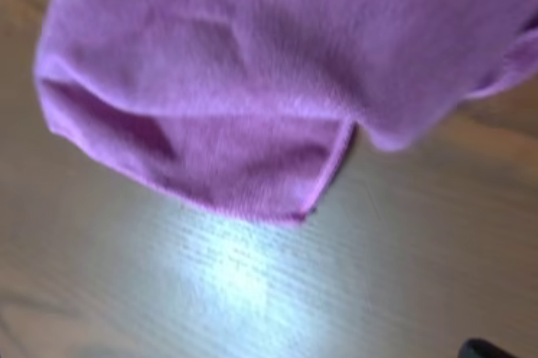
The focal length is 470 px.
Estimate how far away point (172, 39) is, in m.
0.208
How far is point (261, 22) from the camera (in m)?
0.196
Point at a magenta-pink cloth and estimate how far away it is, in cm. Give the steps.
Pixel: (228, 49)
Opposite edges: (36, 83), (517, 83)
Size in the image = 517 - 36 = 481 px
True size ≈ 21.9 cm
Distance from the camera = focal length × true size / size in the image = 470 × 21.9 / 481 = 21.4 cm
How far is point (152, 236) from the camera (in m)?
0.283
